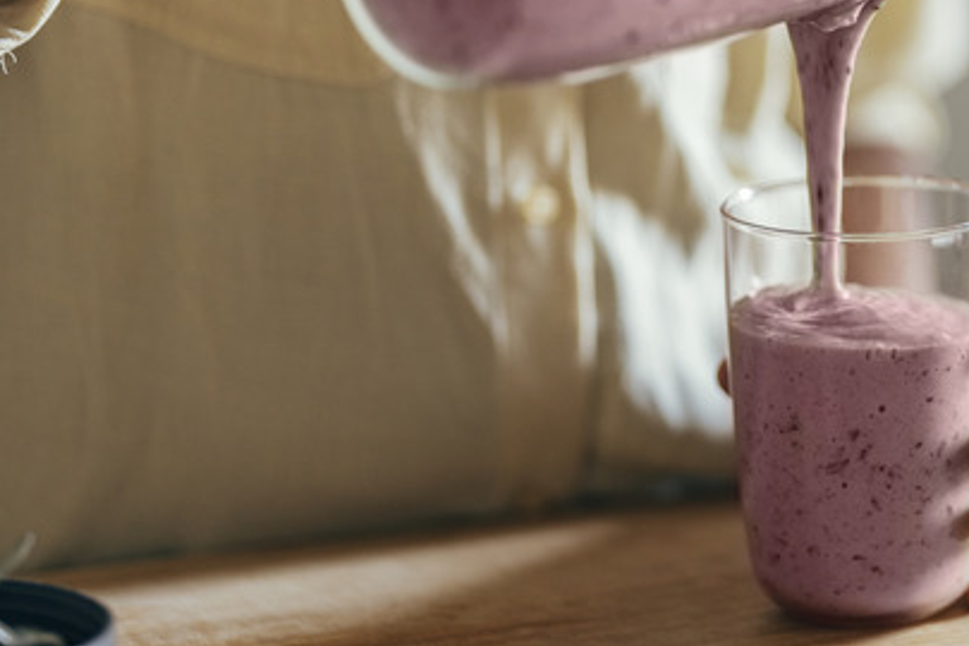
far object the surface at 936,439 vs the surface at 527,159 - The surface at 527,159
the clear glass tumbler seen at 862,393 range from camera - 78.4 centimetres
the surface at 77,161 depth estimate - 87.4 centimetres
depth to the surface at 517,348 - 93.1 centimetres
